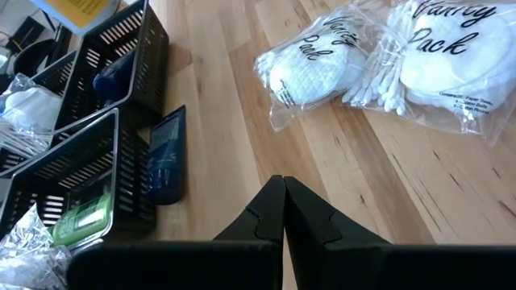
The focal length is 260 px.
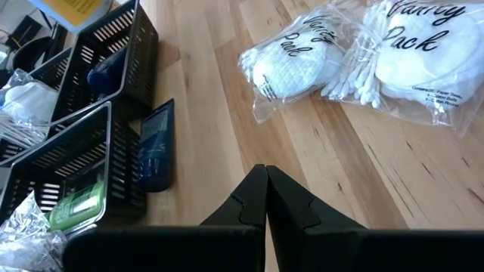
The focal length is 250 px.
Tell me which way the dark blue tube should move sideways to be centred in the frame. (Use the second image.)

right

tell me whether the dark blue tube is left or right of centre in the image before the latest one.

left

